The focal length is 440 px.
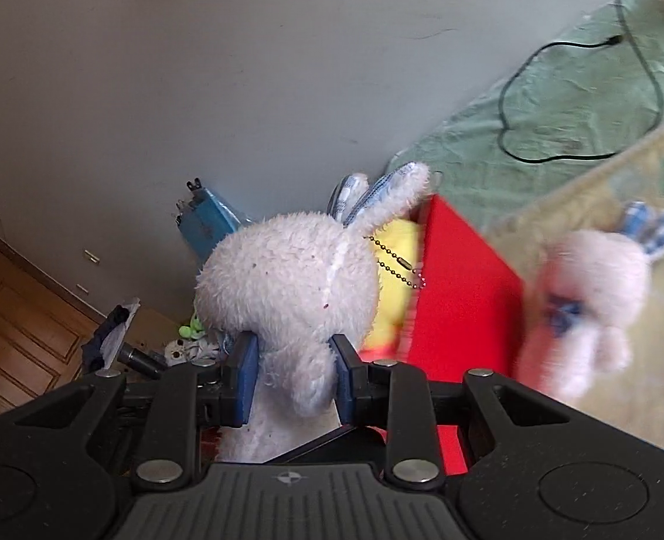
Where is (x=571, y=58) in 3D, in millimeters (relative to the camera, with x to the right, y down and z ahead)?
(324, -267, 465)

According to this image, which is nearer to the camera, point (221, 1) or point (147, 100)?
point (221, 1)

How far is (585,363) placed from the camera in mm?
234

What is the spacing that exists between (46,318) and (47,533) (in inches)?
114.52

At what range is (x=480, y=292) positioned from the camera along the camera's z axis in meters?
0.31

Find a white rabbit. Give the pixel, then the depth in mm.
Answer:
[290,285], 139 mm

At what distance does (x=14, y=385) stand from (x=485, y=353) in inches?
108.95

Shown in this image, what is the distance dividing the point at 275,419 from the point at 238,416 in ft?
0.10

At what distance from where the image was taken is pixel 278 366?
13.0cm

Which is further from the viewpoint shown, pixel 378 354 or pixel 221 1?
pixel 221 1

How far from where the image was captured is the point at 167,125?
94.1cm

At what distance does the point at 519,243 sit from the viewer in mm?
396

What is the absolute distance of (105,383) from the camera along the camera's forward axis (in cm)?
8.3

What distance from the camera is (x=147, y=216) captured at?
129.9 centimetres

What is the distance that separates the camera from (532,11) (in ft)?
1.66

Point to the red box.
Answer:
(460,303)

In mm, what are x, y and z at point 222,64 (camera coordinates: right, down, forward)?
(-207, -395, 760)

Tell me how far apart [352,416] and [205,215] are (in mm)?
1058

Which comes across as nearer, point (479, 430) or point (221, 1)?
point (479, 430)

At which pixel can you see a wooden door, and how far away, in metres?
[9,321], 2.173 metres

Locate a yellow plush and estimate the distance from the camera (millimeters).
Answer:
(398, 250), 283 millimeters
